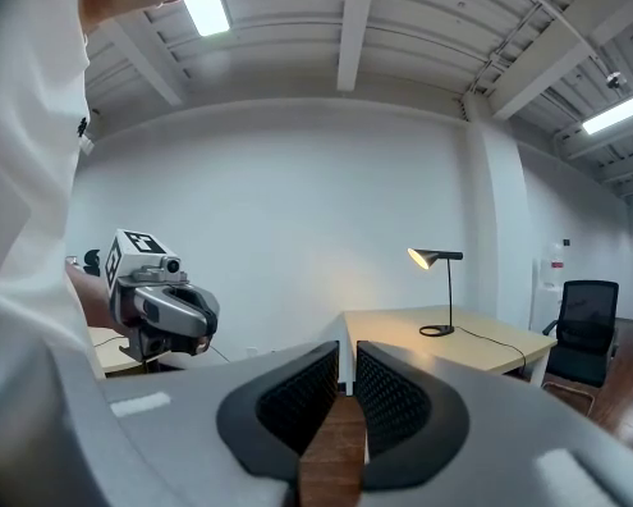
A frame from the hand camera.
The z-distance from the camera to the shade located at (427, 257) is 0.841 meters.
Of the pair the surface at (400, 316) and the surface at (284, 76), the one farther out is the surface at (284, 76).
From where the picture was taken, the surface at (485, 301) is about 1.185 meters away.
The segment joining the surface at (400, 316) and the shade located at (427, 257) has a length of 0.520 meters.
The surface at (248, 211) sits 1.459 meters from the camera.
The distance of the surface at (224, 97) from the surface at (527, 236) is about 2.978 meters.
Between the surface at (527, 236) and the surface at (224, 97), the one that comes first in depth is the surface at (527, 236).
